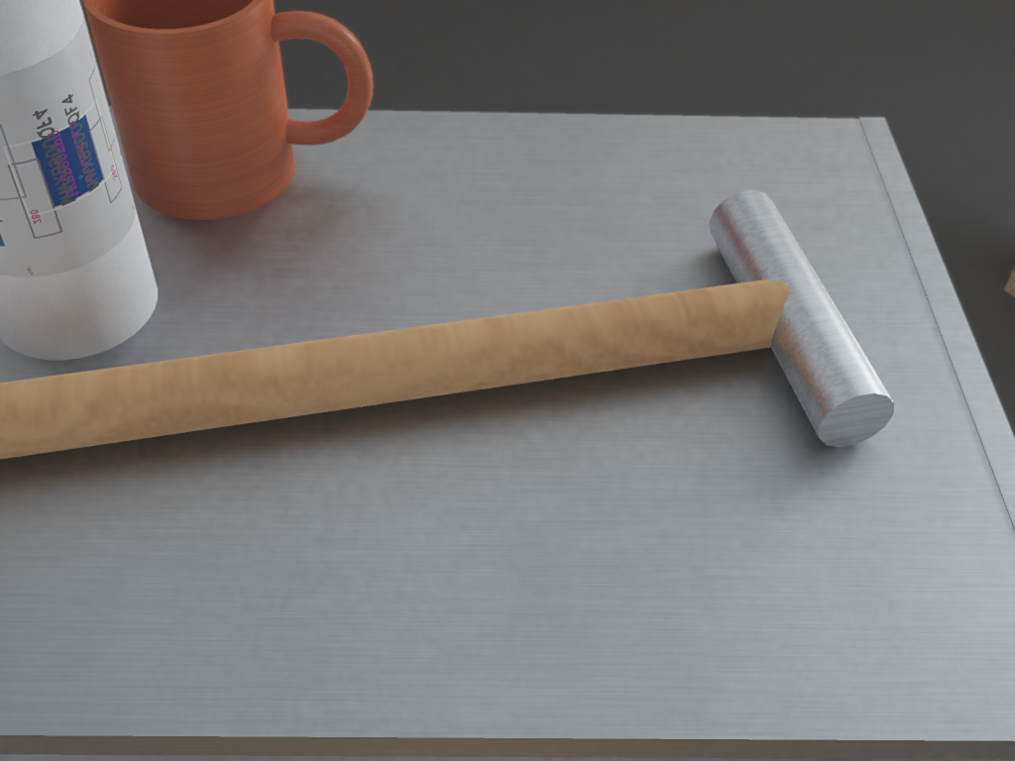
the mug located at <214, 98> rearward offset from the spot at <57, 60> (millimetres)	89
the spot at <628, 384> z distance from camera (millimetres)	409
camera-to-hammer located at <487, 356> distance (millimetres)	387
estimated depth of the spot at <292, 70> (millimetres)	2529
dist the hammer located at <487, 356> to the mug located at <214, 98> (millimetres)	148
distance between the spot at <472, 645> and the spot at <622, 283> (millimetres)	169
